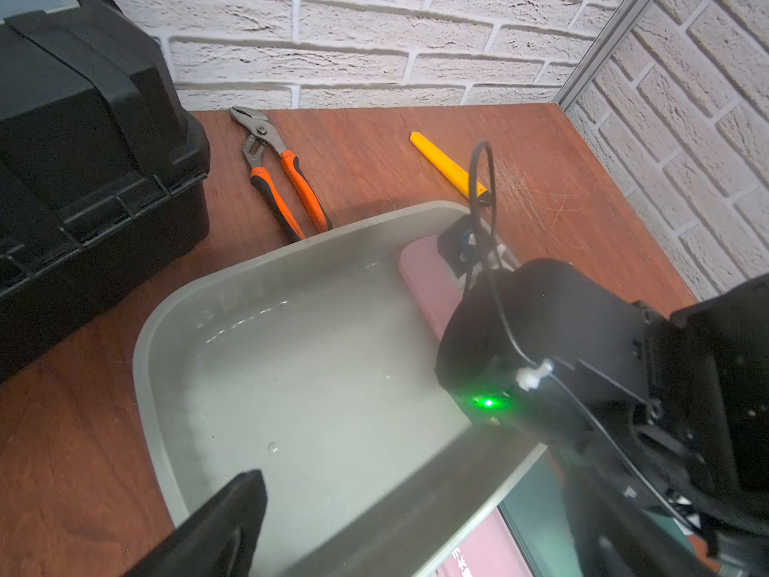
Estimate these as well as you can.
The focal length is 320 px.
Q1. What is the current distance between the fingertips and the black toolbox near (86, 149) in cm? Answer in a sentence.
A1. Measured at the fingertips, my distance to the black toolbox is 23.9 cm.

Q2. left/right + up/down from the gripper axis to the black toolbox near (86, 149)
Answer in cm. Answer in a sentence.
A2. In the end effector's frame, pointing the fingers straight at the black toolbox near (86, 149) calls for a shift of 18.4 cm left and 7.6 cm up.

